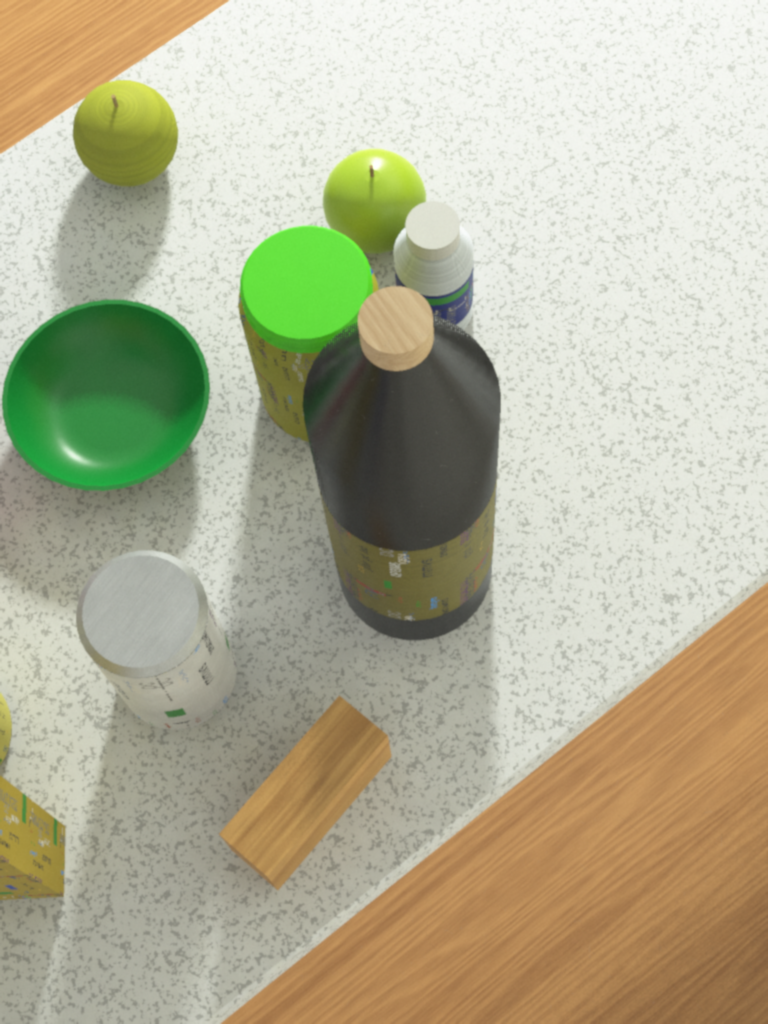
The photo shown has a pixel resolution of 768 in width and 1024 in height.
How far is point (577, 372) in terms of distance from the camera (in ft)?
3.29

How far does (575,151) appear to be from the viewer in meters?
1.05

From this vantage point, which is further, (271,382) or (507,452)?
(507,452)

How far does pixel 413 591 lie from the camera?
86.2 cm

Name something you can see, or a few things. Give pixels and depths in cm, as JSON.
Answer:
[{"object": "can", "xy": [157, 639], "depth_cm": 82.8}]

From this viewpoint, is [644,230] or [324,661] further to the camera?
[644,230]

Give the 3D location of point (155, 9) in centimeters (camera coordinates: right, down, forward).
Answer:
(-27.1, -59.6, 200.2)

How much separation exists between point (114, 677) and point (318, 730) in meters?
0.11

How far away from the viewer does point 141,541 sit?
976mm

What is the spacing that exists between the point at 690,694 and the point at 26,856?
985 mm

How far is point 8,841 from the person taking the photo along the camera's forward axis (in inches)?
31.38

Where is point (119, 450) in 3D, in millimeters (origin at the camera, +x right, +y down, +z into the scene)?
(-156, -36, 992)

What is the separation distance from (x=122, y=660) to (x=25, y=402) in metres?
0.23

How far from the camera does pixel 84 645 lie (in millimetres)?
832

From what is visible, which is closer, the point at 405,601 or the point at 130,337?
the point at 405,601

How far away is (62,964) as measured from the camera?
2.936ft

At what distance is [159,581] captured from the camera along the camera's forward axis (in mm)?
838

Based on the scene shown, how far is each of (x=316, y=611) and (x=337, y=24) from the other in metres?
0.40
